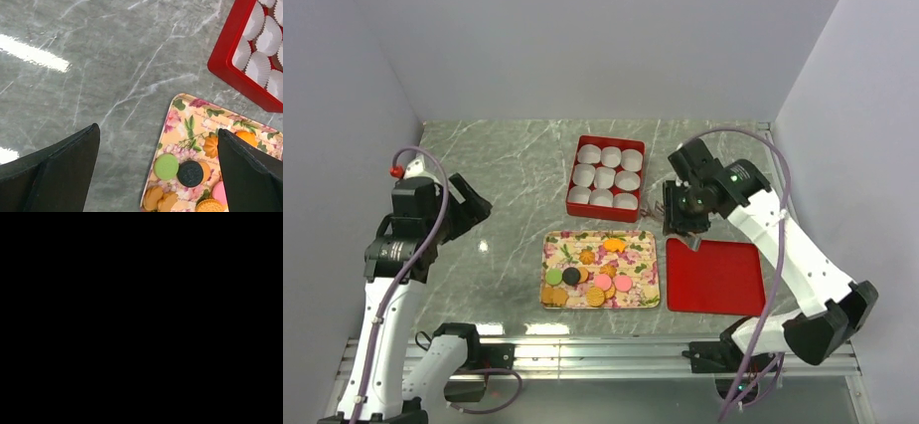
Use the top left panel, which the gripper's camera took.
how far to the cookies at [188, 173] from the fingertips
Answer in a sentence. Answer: Distance from the claw tips to the cookies at [188, 173] is estimated at 28.6 centimetres.
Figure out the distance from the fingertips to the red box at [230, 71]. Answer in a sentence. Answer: The red box at [230, 71] sits 29.7 centimetres from the gripper's fingertips.
